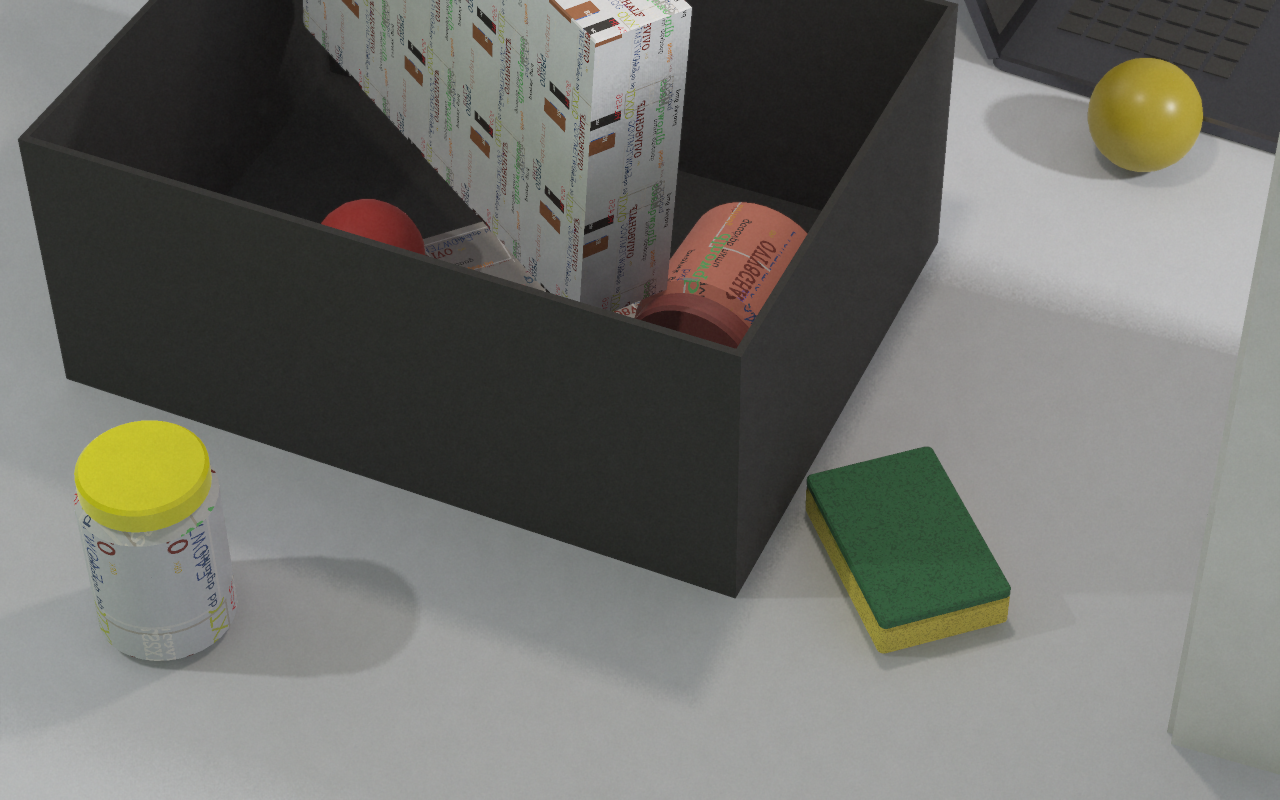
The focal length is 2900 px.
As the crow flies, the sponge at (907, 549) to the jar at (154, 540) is 1.2 ft.
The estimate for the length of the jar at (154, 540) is 0.4 ft.
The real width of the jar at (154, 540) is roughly 0.2 ft.
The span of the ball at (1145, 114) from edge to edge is 0.2 ft.
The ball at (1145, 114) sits 5.5 ft from the camera.
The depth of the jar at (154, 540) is 4.5 ft.
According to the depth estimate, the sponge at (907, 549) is 4.8 ft from the camera.
